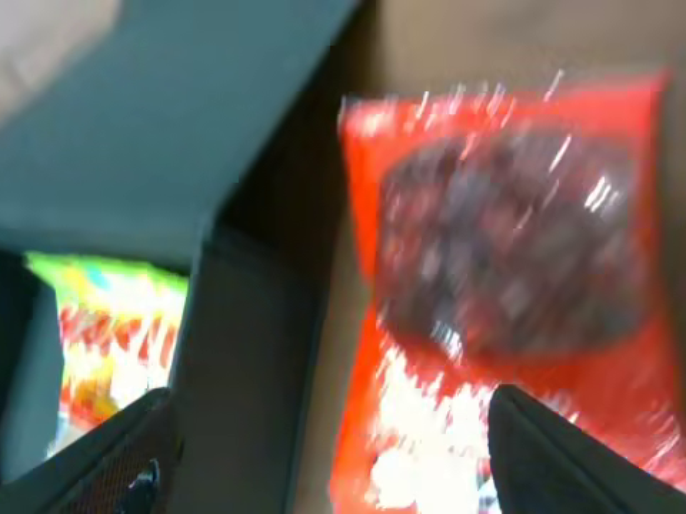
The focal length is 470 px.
What's the z-distance of the spot at <133, 224> from the camera (inches)? A rough figure will do. Write numbers in words.
=> six inches
The spot at <322, 460> or the spot at <210, 294>, farther from camera?
=> the spot at <322, 460>
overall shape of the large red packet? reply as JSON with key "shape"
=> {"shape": "rectangular"}
So how far away from us is the spot at <72, 273> in this picture (inches)? A rough figure will do. Write numbers in words.
=> nine inches
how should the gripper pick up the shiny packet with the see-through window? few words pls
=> Gently, pinching the bag without crushing it.
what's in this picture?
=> A blurry close-up of a shiny red packet with a clear window showing dark contents, beside a dark box-like structure with a smaller green, red and yellow packet in it, and dark gripper fingers at the bottom edge.
What's the z-distance of the red packet at <516, 257> from the camera (inches)? A rough figure will do. Write numbers in words.
=> six inches
